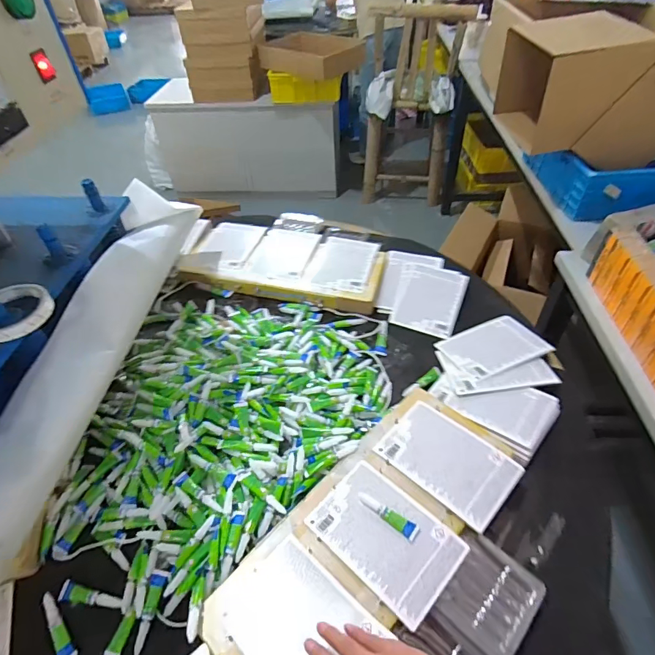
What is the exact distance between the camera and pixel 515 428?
0.625 m

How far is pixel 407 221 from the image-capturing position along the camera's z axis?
2519mm

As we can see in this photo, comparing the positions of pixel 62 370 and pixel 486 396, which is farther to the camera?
pixel 486 396

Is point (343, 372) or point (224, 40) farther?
point (224, 40)

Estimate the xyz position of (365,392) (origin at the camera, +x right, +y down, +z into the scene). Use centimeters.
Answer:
(6.2, 10.6, 69.6)

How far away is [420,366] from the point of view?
0.747m

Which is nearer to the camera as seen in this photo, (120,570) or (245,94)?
(120,570)

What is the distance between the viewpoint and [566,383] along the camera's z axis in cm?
69.1

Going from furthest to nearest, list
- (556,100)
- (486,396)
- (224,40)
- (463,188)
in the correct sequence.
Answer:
(463,188) → (224,40) → (556,100) → (486,396)

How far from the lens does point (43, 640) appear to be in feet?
1.599

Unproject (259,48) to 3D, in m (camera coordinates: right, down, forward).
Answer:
(-0.344, -1.407, 2.151)

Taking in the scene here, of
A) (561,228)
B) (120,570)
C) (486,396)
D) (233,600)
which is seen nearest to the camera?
(233,600)

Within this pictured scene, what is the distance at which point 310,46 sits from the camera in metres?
2.100

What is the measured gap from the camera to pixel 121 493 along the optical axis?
589 millimetres

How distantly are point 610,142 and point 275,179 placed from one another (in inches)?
78.62

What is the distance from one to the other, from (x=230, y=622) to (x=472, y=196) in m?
2.549

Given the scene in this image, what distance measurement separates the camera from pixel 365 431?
2.110ft

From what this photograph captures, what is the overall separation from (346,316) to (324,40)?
6.183 ft

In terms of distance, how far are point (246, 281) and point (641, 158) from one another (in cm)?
100.6

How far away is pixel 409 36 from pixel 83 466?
208.6cm

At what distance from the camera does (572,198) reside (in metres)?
1.033

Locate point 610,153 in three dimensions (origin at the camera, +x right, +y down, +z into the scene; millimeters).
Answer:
(680, -418, 1028)

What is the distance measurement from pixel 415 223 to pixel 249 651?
7.725 feet
